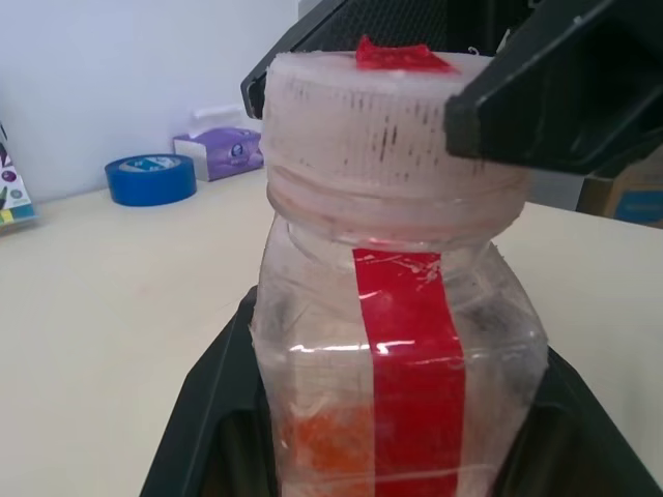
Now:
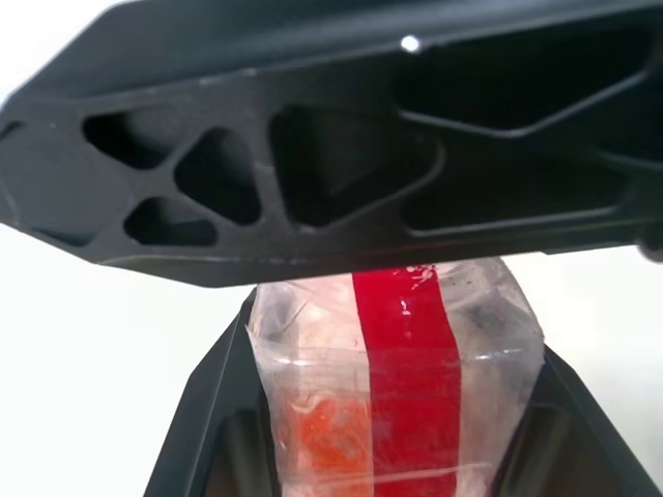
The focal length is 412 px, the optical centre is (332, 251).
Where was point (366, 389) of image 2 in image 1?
moved
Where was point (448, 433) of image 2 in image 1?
moved
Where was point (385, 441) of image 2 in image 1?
moved
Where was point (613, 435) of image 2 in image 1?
on the gripper
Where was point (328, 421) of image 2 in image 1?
moved
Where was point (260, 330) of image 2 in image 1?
on the gripper
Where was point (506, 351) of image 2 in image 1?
moved
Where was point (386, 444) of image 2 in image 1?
moved
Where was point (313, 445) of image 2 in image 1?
moved
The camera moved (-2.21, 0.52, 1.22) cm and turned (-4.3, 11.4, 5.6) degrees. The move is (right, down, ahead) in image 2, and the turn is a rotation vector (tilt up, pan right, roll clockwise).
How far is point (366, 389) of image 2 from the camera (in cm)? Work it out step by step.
Match in image 1: it moved, so can't triangulate
Depth ≈ 5.9 cm
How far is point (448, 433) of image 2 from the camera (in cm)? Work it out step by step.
Match in image 1: it moved, so can't triangulate
Depth ≈ 6.1 cm
